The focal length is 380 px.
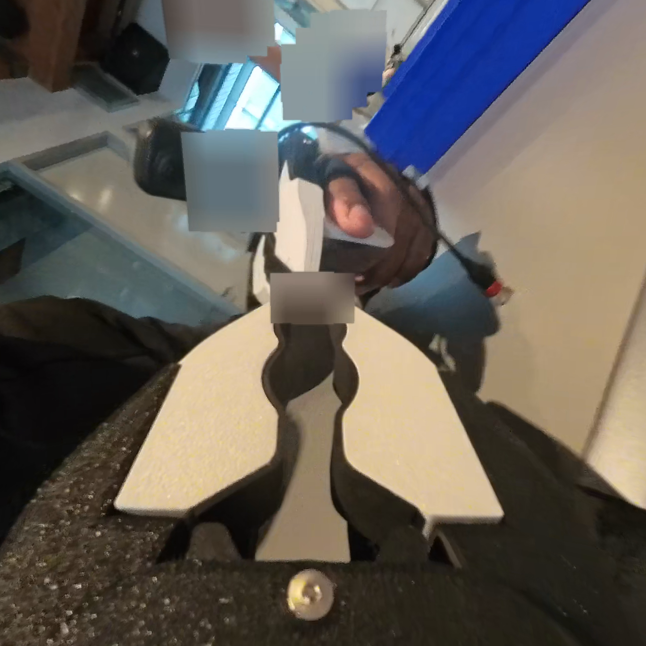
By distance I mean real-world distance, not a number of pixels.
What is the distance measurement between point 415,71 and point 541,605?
0.511m

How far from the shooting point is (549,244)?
0.220 meters

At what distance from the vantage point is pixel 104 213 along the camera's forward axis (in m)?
2.640

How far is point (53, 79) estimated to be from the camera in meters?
2.925

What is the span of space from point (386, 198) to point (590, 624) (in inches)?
7.94

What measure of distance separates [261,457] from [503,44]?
51.2 centimetres

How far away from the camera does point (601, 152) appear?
232 mm

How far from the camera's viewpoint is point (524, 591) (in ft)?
0.175

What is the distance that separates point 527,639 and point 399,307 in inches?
11.88

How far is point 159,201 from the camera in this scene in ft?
10.244

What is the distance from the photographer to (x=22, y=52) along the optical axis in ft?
9.290

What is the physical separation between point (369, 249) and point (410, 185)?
5.6cm

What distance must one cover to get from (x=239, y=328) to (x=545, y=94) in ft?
1.256

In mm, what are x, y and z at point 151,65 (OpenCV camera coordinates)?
(-1776, -2653, 3872)

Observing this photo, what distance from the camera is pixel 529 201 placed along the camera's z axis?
266mm

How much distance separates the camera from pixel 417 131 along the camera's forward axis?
1.587 ft

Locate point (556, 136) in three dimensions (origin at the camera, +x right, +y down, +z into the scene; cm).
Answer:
(17.0, -13.8, 28.8)

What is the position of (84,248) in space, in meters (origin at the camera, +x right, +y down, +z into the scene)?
(-1.632, -0.508, 2.526)
